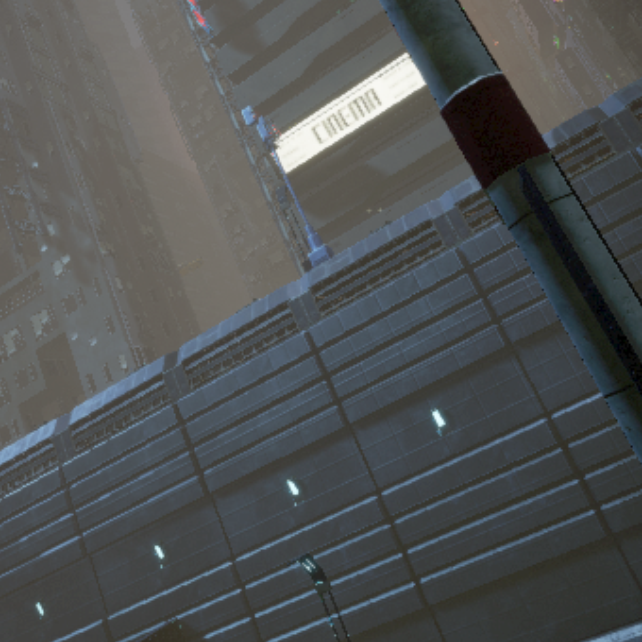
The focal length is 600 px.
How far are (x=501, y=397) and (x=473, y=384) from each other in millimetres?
956

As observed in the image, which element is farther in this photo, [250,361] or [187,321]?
[187,321]

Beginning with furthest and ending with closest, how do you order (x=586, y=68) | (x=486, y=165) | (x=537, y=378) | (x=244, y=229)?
(x=244, y=229), (x=586, y=68), (x=537, y=378), (x=486, y=165)

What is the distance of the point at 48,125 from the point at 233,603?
39498mm

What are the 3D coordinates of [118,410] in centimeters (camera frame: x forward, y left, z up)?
(2509, 804, -348)

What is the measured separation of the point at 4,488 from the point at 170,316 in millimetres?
22770

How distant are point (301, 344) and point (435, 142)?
16238mm

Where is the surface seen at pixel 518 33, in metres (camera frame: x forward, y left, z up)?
(66.54, -22.97, 33.50)

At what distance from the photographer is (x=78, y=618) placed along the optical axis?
24.7m

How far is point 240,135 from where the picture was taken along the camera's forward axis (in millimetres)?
41462

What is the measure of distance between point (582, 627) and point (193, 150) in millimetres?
65644

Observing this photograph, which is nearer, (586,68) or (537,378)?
(537,378)

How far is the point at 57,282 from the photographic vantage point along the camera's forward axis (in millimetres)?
45301

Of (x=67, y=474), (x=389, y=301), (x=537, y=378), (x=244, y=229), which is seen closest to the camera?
(x=537, y=378)

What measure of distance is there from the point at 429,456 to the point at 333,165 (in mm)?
20075

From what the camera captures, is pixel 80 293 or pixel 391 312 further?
pixel 80 293

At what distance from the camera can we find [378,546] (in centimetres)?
1984

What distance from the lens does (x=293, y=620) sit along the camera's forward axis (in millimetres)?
20885

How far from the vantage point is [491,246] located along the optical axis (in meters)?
18.9

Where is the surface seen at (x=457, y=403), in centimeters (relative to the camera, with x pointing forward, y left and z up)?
(1925, -442, -255)

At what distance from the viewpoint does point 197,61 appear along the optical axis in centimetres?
7297

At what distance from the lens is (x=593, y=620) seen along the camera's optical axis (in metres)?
17.4

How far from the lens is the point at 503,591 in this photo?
18433 millimetres
